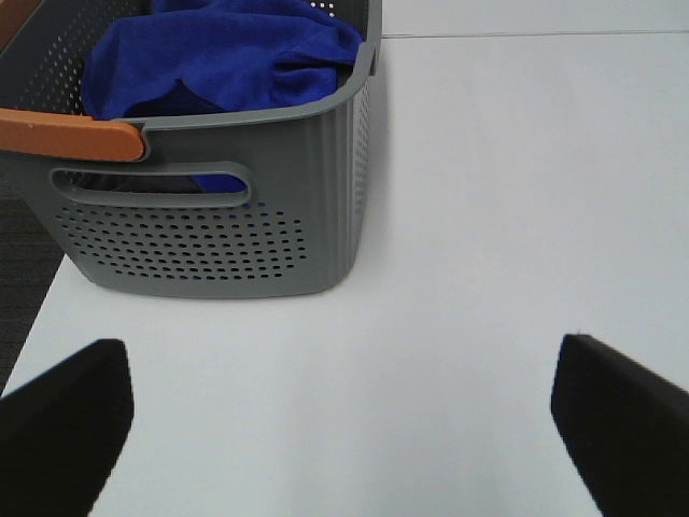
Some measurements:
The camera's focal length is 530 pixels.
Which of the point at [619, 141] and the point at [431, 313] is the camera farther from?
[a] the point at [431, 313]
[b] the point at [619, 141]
[b]
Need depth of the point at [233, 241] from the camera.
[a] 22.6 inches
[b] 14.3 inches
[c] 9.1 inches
[b]
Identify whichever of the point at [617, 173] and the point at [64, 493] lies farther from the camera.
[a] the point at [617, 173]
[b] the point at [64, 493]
[a]
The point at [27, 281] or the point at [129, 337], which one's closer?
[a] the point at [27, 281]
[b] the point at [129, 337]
[b]
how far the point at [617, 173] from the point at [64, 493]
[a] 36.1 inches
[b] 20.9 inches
[b]
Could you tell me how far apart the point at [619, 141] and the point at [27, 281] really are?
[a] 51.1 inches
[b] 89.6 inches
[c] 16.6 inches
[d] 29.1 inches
[a]
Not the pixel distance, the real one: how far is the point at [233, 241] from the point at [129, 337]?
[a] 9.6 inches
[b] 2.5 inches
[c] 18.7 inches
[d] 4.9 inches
[d]
